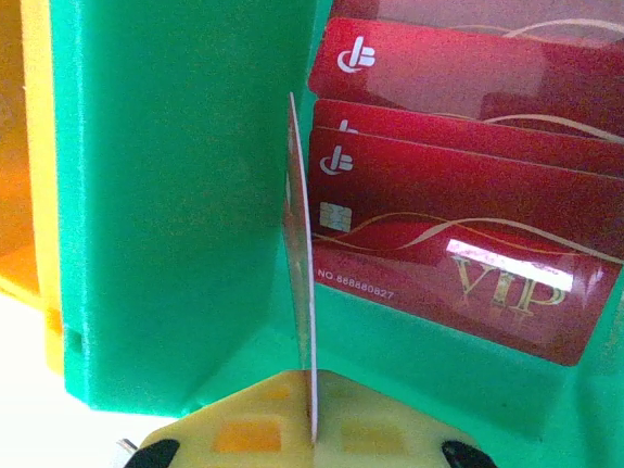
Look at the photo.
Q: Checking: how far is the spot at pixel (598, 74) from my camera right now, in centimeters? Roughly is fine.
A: 9 centimeters
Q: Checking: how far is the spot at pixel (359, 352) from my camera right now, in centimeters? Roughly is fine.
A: 15 centimeters
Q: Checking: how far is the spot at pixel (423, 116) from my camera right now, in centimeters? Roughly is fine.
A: 11 centimeters
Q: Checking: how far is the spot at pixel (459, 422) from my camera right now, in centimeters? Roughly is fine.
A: 13 centimeters
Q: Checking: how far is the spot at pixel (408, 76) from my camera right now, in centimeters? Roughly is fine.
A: 11 centimeters
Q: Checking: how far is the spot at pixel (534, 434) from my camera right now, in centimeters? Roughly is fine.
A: 13 centimeters
